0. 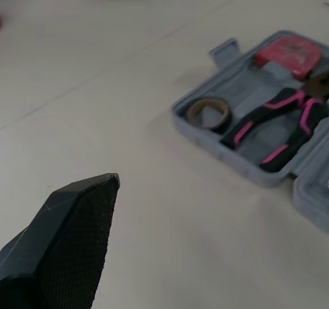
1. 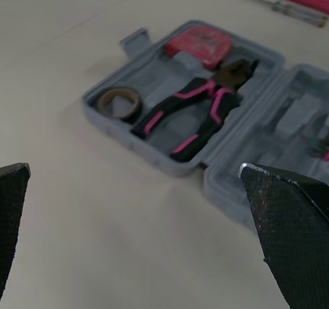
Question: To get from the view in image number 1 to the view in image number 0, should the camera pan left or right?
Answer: left

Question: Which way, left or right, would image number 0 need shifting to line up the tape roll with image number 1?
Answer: left

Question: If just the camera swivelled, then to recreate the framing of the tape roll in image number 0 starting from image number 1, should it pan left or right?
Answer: left

